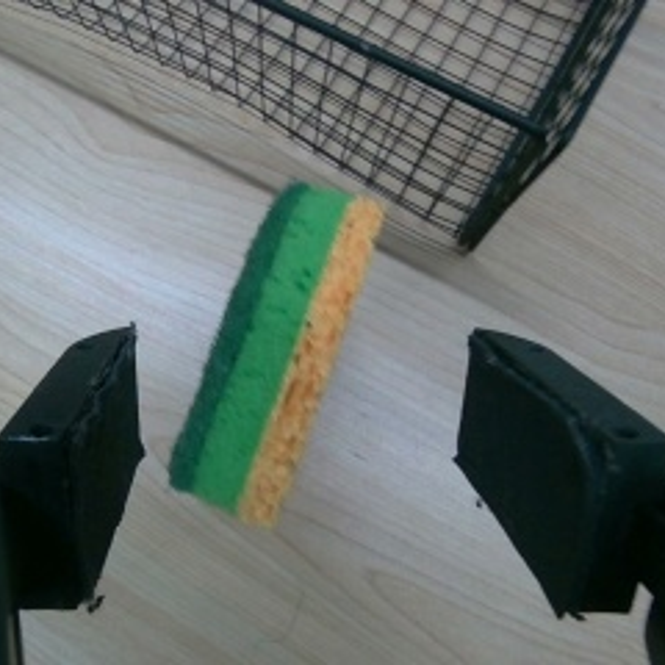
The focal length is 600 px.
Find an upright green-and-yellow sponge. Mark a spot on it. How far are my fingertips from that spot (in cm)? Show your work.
Where the fingertips would meet: pixel (296, 367), depth ≈ 11.2 cm
Upright green-and-yellow sponge: pixel (281, 356), depth ≈ 12.5 cm
Forward = object depth - fingertip depth = 12.5 - 11.2 = 1.3 cm
Right of the fingertips ≈ -0.2 cm
Down from the fingertips ≈ -0.2 cm
Straight-line distance = sqrt(forward^2 + right^2 + down^2) = sqrt(1.3^2 + (-0.2)^2 + (-0.2)^2) = 1.3 cm
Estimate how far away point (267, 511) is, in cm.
12.7
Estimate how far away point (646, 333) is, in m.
0.225
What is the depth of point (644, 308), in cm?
22.7
